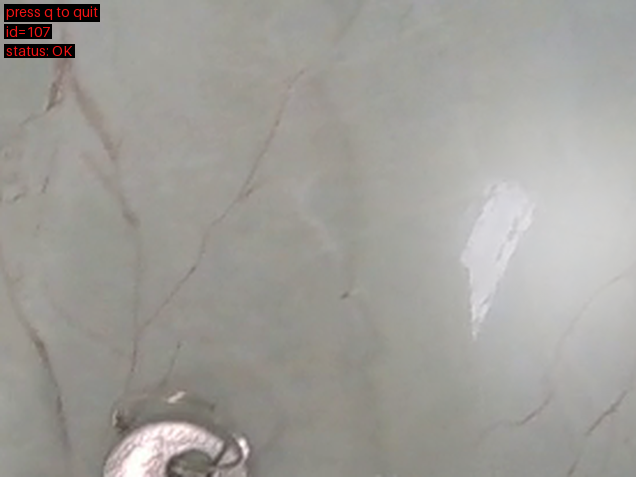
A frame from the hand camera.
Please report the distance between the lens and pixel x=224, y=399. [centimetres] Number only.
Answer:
11.7
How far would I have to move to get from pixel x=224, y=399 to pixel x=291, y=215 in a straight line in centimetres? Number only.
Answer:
2.5
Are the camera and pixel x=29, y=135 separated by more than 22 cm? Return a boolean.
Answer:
False
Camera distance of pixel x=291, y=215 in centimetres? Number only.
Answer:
11.3
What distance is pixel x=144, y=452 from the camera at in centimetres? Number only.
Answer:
11.5
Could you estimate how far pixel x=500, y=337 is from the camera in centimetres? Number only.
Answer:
12.1
